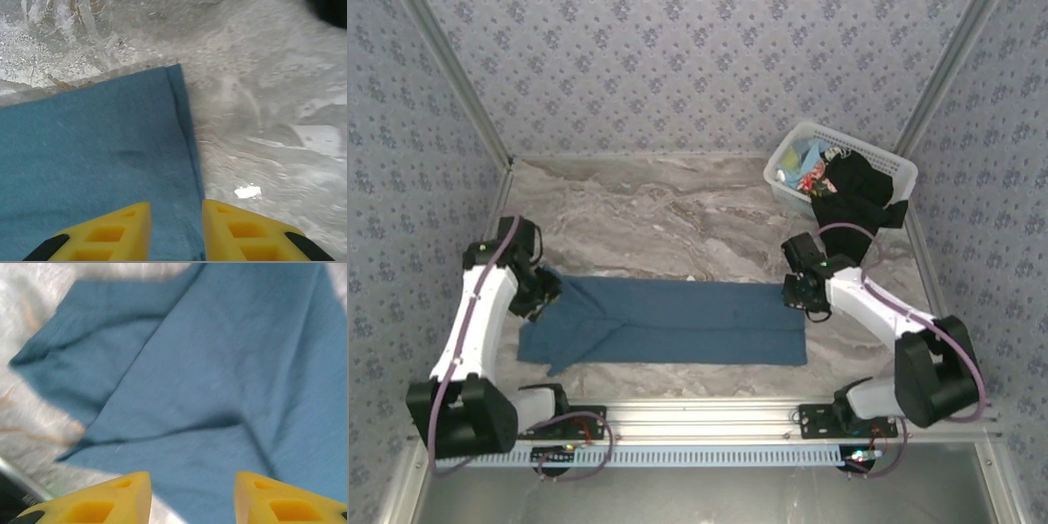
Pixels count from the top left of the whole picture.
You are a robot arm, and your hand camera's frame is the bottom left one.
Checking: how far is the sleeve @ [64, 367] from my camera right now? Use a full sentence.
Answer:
The sleeve @ [64, 367] has a depth from the camera of 20.2 centimetres.
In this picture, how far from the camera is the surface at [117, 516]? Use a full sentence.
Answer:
The distance from the camera to the surface at [117, 516] is 6.4 centimetres.
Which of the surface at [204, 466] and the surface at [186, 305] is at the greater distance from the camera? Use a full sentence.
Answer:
Of the surface at [204, 466] and the surface at [186, 305], the camera is farther from the surface at [204, 466].
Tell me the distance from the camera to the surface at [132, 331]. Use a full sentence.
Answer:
The camera sees the surface at [132, 331] at a depth of 20.1 centimetres.
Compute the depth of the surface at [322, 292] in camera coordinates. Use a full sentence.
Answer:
From the lens, the surface at [322, 292] is about 19.2 centimetres away.
